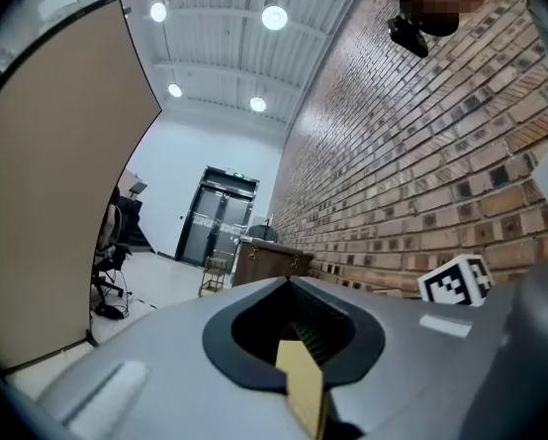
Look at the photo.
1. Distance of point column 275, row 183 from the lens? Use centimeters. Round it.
About 471 cm.
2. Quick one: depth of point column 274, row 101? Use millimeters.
About 4322 mm.
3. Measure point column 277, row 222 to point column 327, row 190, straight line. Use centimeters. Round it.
About 167 cm.
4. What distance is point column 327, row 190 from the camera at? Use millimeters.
About 1032 mm.
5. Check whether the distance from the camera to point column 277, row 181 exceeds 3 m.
Yes.
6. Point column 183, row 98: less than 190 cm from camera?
No.
